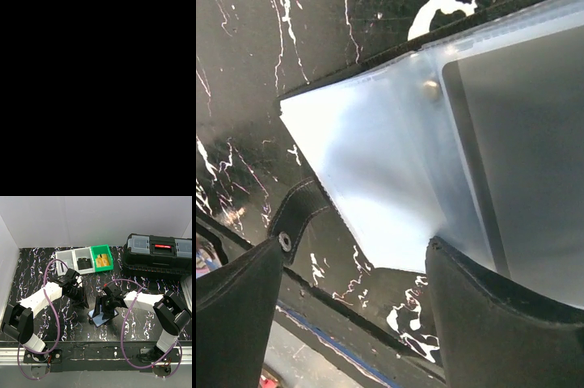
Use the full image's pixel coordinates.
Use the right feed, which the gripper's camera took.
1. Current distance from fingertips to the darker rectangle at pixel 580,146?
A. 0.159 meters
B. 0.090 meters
B
